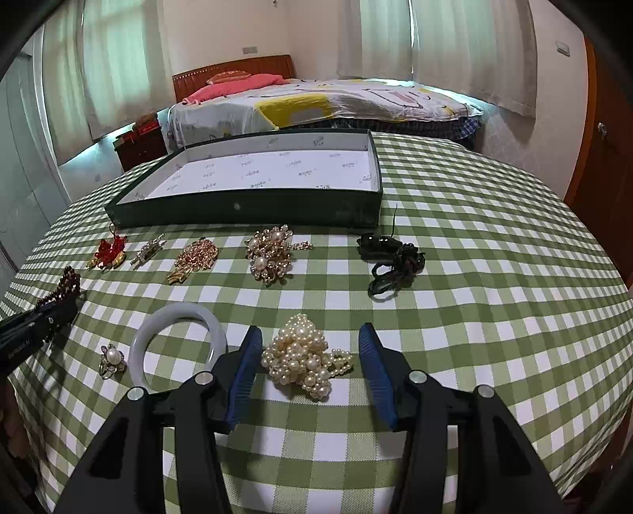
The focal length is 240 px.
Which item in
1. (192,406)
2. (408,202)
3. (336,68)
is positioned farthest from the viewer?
(336,68)

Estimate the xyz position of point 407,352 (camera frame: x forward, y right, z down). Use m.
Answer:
(0.120, 0.054, 0.044)

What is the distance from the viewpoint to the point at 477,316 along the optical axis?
0.128m

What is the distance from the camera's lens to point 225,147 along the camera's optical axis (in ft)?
1.185

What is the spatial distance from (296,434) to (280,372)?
0.104ft

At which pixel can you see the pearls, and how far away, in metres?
[305, 356], 0.110 metres

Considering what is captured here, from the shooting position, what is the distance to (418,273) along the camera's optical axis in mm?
159

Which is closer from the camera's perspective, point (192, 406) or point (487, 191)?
point (192, 406)

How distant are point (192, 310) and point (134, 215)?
17.8 cm

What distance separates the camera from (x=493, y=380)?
97mm

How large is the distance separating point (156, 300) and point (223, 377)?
0.119 m

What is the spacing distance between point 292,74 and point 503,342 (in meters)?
3.158

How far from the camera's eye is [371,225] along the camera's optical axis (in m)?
0.193

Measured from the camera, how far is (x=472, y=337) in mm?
119

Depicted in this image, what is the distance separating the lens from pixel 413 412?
2.36 inches

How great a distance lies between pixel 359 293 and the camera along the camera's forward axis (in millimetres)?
151

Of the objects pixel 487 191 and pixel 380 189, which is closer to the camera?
pixel 380 189

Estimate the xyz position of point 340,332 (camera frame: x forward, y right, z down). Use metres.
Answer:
(0.134, 0.018, 0.034)
